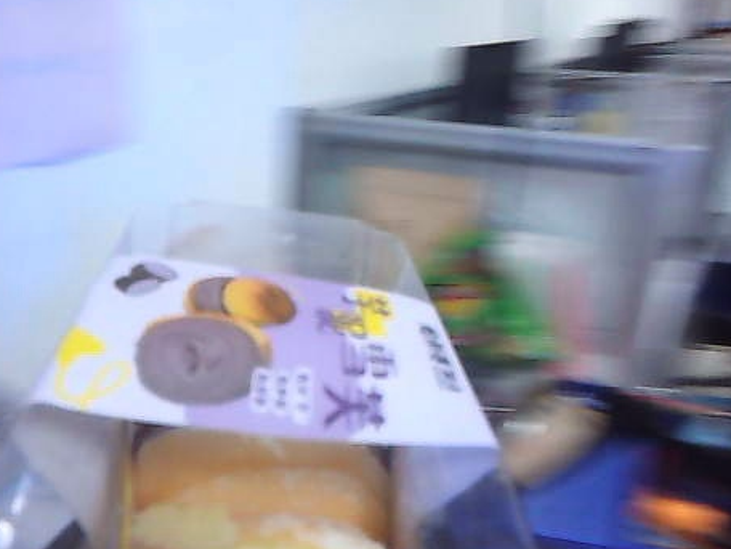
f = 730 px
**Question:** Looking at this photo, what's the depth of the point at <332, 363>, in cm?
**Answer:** 9.7 cm

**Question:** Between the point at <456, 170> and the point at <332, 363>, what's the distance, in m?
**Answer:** 1.064 m

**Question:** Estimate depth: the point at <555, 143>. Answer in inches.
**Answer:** 41.3 in

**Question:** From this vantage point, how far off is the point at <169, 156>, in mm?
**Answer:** 864 mm

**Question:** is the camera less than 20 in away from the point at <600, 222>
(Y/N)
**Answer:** N

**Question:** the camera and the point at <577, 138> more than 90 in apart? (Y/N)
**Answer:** N

